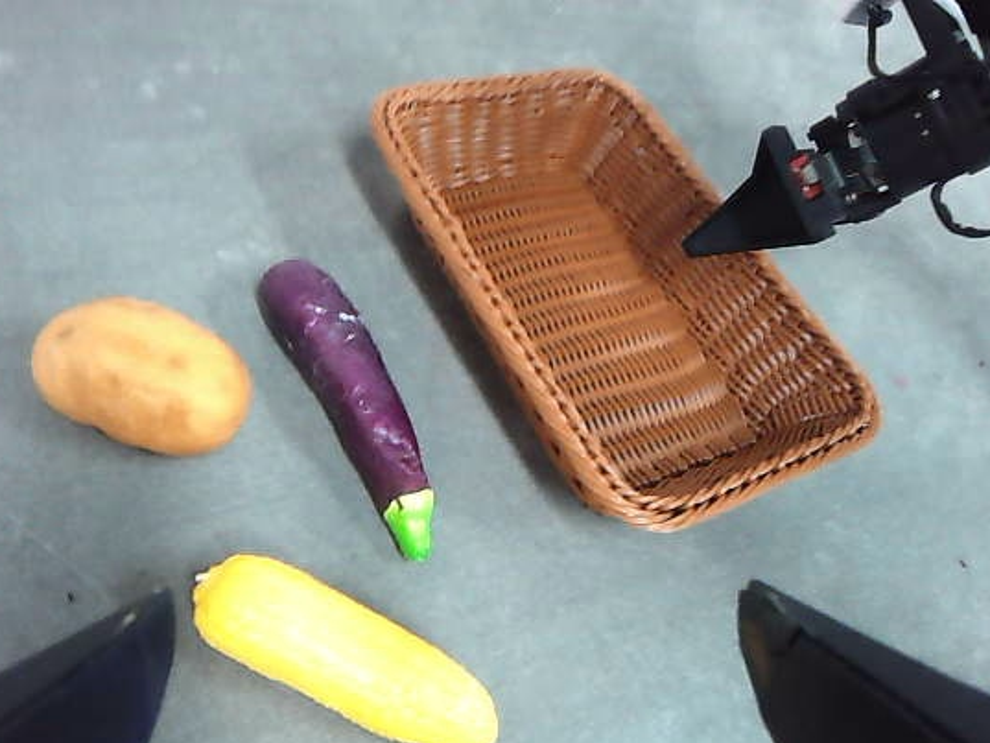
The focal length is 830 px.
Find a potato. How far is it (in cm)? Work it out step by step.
Position in the image: (124, 367)
Edge pixels: (43, 328), (242, 419)
Size in the image = √((242 - 43)² + (419 - 328)²) = 219 px
Actual size ≈ 9.2 cm
Depth = focal length · actual size / size in the image = 830 · 9.2 / 219 = 34.9 cm
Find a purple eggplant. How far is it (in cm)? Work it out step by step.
Position in the image: (308, 314)
Edge pixels: (280, 264), (430, 518)
Size in the image = √((430 - 280)² + (518 - 264)²) = 295 px
Actual size ≈ 15.4 cm
Depth = focal length · actual size / size in the image = 830 · 15.4 / 295 = 43.3 cm
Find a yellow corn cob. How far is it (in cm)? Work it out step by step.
Position in the image: (268, 616)
Edge pixels: (200, 579), (497, 735)
Size in the image = √((497 - 200)² + (735 - 579)²) = 335 px
Actual size ≈ 13.6 cm
Depth = focal length · actual size / size in the image = 830 · 13.6 / 335 = 33.7 cm
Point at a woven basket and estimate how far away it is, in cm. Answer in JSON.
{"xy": [681, 386], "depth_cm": 50.2}
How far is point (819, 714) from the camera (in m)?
0.109
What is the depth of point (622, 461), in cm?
45.8
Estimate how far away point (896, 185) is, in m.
0.402
